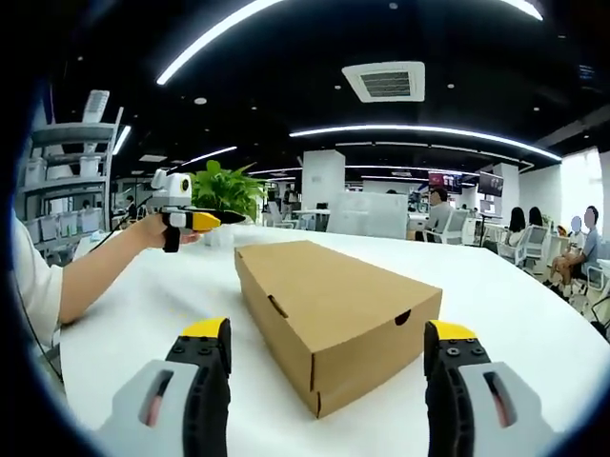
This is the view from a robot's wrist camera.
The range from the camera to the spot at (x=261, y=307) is 0.2 m.
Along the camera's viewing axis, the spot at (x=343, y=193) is 1.2 m out.
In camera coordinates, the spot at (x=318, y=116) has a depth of 3.3 m.
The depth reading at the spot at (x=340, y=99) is 2.7 m.
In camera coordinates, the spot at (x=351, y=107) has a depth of 2.9 m.
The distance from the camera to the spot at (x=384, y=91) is 2.1 m.
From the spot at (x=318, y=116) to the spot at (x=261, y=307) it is 3.8 m.
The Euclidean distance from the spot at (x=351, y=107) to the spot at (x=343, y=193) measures 2.6 m.
